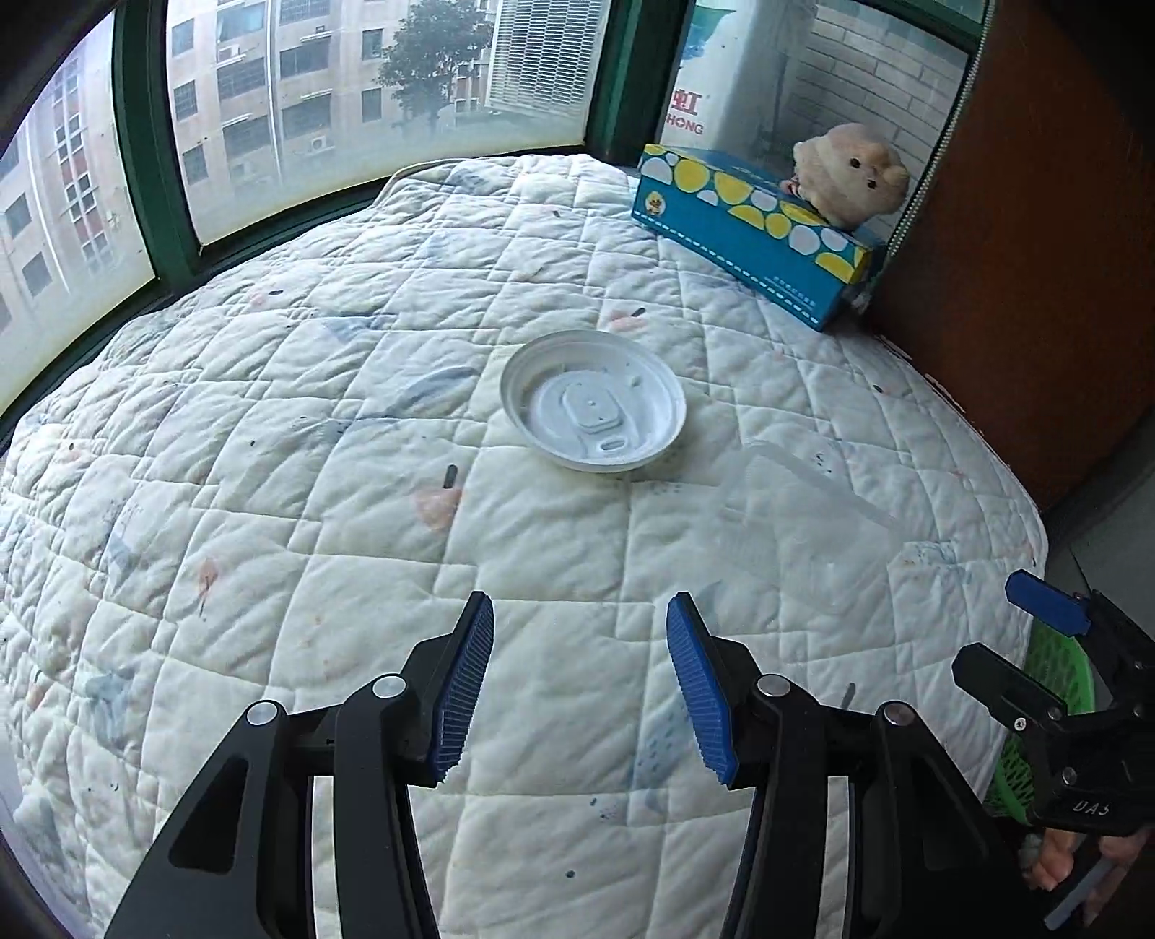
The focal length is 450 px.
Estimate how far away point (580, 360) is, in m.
0.25
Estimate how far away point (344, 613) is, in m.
0.16
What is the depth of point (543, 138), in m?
0.49
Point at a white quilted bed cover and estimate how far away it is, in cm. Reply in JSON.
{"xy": [230, 519], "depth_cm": 17.2}
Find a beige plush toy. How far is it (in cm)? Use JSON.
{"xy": [848, 170], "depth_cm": 21.8}
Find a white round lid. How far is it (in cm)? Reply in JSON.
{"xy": [591, 399], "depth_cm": 23.3}
